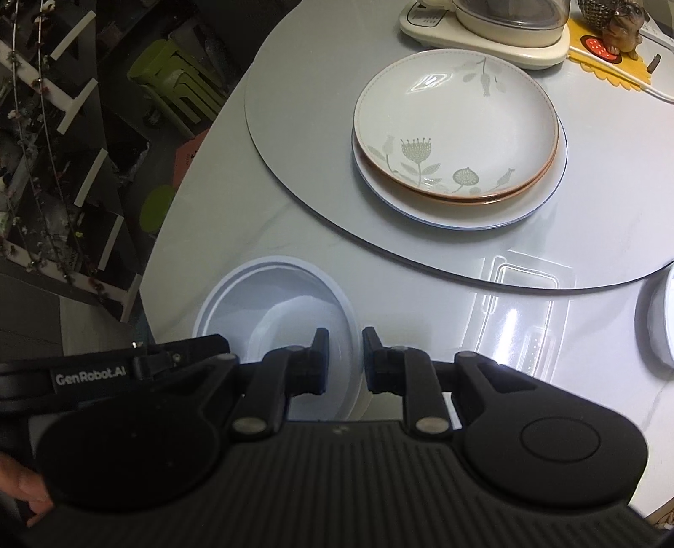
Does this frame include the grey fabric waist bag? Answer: Nope
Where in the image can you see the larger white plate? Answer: (x=456, y=139)
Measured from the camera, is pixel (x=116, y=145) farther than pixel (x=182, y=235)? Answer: Yep
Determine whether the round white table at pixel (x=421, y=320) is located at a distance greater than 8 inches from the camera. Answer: Yep
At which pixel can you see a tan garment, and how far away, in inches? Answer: This photo doesn't show any tan garment.
